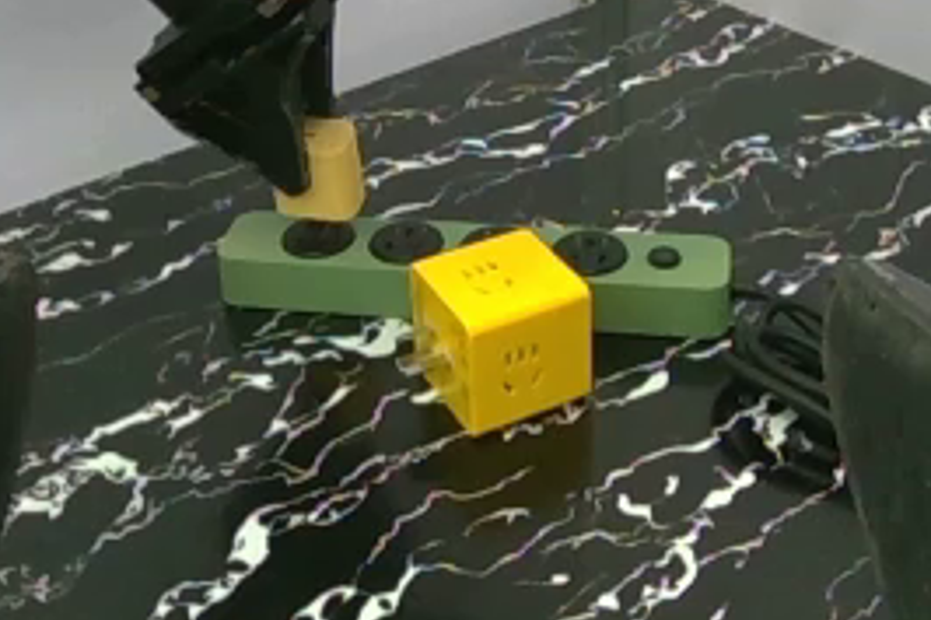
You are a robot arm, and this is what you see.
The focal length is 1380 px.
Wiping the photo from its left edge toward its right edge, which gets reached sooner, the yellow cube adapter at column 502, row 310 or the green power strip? The yellow cube adapter.
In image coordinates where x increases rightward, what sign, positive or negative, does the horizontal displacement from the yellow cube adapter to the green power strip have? Positive.
